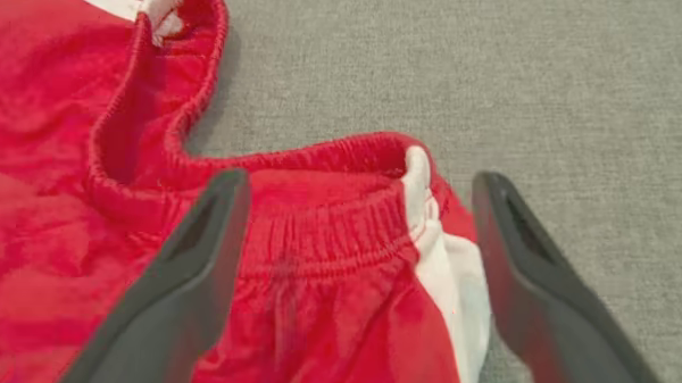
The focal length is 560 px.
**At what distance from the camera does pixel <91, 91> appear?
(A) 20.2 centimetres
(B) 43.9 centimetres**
(A)

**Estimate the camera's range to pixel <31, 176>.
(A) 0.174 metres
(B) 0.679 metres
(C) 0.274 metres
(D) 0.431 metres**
(A)

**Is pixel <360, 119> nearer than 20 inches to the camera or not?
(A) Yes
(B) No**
(A)

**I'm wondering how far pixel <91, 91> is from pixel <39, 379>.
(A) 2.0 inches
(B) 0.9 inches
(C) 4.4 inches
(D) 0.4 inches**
(C)

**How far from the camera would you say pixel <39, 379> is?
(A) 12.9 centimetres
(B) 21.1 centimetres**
(A)

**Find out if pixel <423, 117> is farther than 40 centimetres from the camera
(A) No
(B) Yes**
(A)

